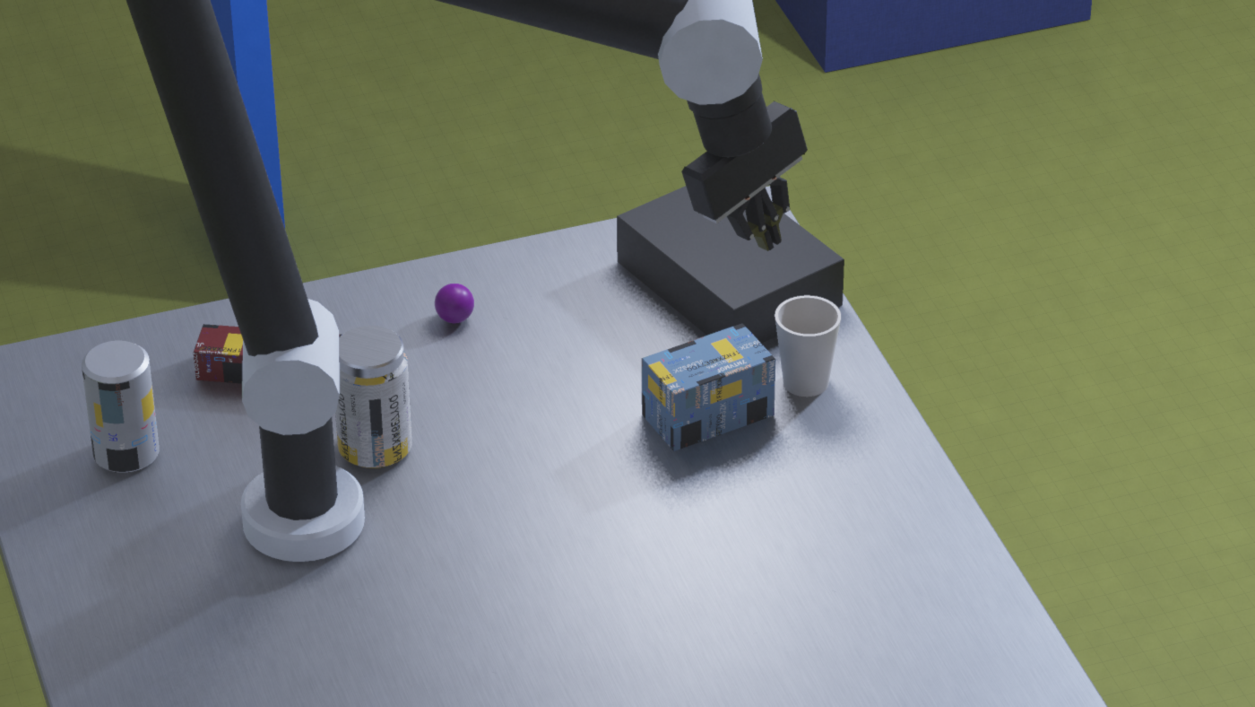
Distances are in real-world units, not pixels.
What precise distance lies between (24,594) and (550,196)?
2.061m

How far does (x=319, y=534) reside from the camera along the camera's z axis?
3.463 metres

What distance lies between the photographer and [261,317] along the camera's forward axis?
3322 millimetres

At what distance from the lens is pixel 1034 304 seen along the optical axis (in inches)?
204.15

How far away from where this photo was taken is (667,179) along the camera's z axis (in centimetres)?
543.2

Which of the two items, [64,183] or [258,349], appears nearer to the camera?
[258,349]

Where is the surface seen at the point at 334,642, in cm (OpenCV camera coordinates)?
(-27.5, 27.2, 339.2)

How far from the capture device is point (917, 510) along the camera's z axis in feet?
11.596

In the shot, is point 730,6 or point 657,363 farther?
point 657,363

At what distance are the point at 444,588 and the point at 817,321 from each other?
19.78 inches

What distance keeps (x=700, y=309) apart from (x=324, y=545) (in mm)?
513

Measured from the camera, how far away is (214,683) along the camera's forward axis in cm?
335.0

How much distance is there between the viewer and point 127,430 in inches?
139.77

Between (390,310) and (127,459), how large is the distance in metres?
0.362

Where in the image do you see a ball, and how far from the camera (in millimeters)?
(454,303), 3746 millimeters

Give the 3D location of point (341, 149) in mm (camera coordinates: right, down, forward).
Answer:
(-436, -311, 5501)

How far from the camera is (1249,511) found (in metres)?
4.827

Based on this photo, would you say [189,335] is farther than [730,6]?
Yes

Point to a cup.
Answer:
(807, 343)
